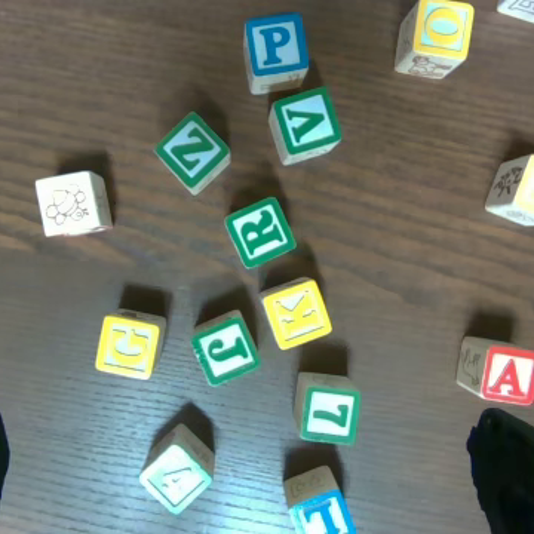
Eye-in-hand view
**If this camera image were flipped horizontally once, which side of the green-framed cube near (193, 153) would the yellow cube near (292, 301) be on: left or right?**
Left

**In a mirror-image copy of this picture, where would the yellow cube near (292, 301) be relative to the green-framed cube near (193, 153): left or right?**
Left

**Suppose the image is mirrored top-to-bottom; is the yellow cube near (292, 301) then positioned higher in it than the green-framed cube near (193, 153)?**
Yes

